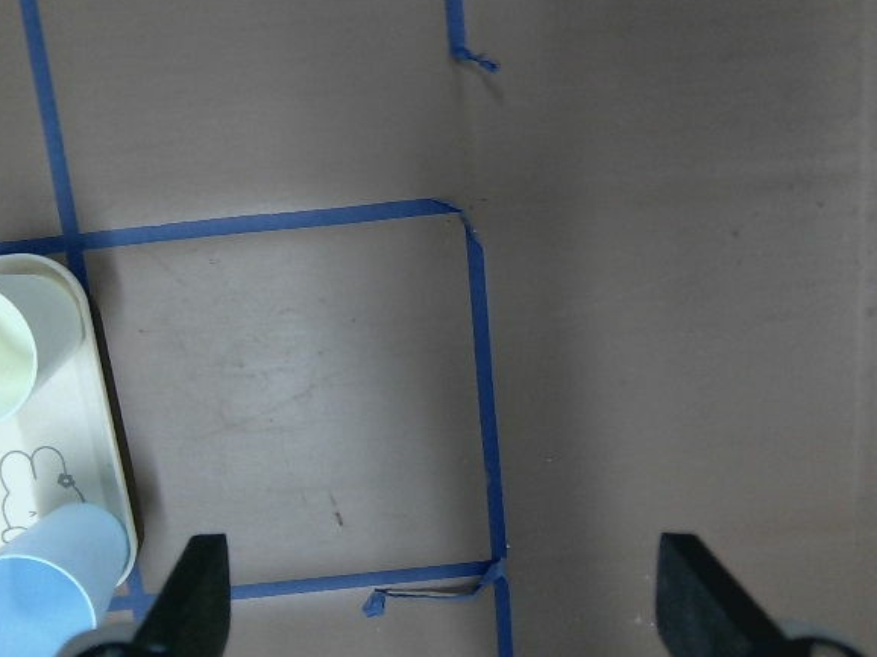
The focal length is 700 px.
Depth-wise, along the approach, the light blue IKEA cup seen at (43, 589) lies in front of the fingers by 25.6 centimetres.
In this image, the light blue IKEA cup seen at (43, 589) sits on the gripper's left.
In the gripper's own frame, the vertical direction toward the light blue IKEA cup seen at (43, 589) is down.
